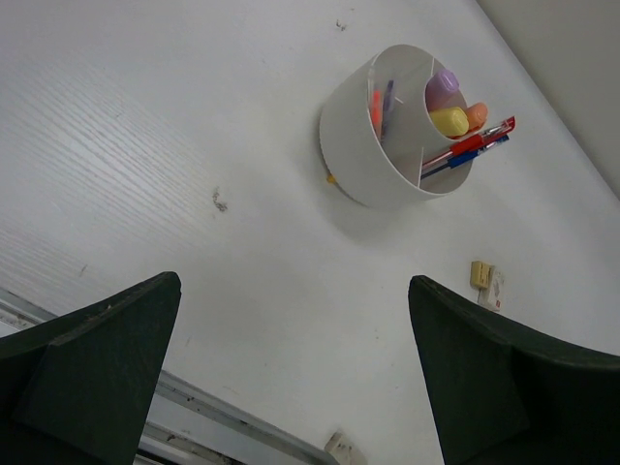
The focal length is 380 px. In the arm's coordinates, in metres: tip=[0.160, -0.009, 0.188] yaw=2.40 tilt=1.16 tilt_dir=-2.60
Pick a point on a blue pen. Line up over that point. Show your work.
Blue pen: at (465, 156)
Spot straight below the gripper: (178, 296)
Error right in the picture ≈ 0.244 m
Error up in the picture ≈ 0.138 m
Picture right, in the arm's axes = (cos(yaw), sin(yaw)) = (cos(2.40), sin(2.40)) = (-0.737, 0.675)
Picture up, in the arm's axes = (-sin(yaw), cos(yaw)) = (-0.675, -0.737)
Move = error right · picture right + error up · picture up = 0.244 · (-0.737, 0.675) + 0.138 · (-0.675, -0.737) = (-0.273, 0.063) m
Goal = tip + move = (0.160, -0.009) + (-0.273, 0.063) = (-0.113, 0.054) m
Length of the move = √((-0.273)² + 0.063²) = 0.280 m
Already lined up (within 0.02 m)? 0.280 ≥ 0.02, so no
